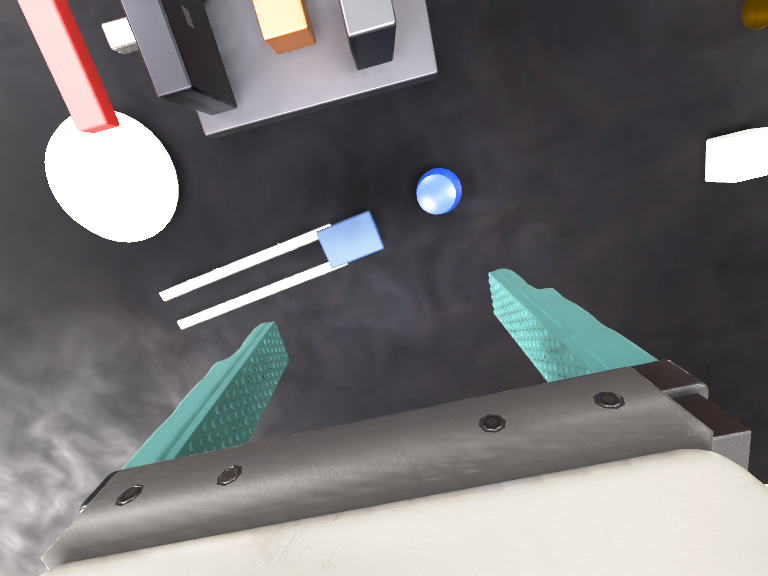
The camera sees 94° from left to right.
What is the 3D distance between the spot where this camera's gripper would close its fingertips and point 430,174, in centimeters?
13.6

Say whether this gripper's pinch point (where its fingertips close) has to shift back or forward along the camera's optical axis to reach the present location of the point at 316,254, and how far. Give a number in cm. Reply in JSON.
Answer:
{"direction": "forward", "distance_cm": 13.1}

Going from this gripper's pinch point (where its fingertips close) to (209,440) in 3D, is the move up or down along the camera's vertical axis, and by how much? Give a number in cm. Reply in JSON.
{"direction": "down", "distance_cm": 3.2}

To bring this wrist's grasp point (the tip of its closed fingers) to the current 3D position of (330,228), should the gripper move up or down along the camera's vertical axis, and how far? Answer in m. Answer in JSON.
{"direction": "up", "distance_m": 0.066}

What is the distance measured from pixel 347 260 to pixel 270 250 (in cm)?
6.7

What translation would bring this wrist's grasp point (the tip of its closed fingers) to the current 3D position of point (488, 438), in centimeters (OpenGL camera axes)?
(1.8, -1.0, 12.4)

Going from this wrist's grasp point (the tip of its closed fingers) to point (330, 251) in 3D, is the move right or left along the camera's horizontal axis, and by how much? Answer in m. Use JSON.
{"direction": "left", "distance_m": 0.046}

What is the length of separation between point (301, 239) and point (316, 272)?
3.1cm

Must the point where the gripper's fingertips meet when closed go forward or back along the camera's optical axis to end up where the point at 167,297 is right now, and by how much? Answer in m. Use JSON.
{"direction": "forward", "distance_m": 0.137}

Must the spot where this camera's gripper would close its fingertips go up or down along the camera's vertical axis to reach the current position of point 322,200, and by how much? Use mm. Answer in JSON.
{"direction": "up", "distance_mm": 89}

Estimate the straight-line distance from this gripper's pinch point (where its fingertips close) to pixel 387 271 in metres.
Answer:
0.139

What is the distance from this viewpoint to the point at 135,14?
0.189m

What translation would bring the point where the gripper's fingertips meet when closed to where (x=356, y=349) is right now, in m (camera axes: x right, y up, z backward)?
(-0.027, -0.044, -0.160)

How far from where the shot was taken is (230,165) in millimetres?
293

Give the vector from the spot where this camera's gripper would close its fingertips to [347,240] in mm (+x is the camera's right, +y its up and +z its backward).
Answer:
(-32, 56, -119)

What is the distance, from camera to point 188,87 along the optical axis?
200 millimetres

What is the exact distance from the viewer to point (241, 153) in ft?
0.951

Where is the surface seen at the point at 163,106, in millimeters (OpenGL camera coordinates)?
(-173, 142, -279)

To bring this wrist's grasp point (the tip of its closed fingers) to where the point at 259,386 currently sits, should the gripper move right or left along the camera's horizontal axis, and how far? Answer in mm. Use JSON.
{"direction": "left", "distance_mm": 53}

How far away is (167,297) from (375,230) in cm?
19.7
